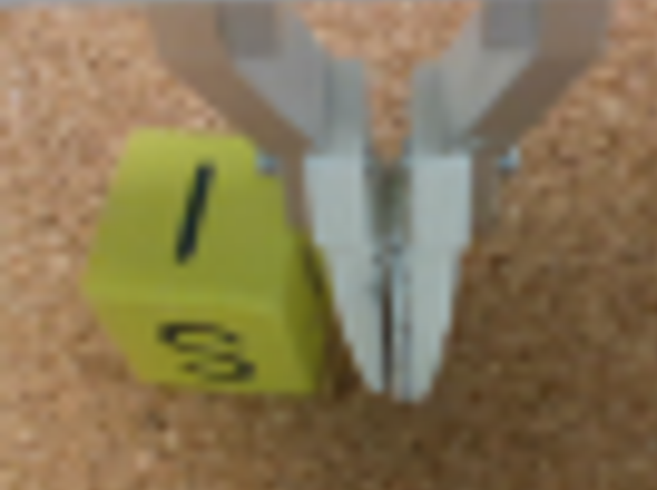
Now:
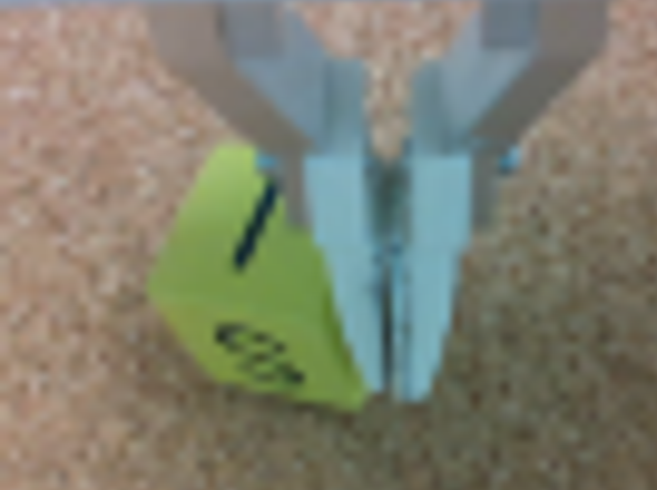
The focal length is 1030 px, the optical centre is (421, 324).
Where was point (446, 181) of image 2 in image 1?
moved
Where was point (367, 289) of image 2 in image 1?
moved
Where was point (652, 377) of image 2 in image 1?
[121, 374]
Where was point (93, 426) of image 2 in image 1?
out of view
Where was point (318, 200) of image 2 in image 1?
moved
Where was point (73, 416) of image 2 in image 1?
out of view
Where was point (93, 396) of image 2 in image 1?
out of view
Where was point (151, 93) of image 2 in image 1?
out of view
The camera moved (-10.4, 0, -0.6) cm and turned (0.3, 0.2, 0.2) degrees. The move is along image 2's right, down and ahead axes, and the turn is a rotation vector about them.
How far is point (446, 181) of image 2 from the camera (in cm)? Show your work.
Same point in image 1: it moved, so can't triangulate
Depth ~ 20.0 cm
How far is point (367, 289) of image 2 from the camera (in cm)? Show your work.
Same point in image 1: it moved, so can't triangulate
Depth ~ 22.7 cm
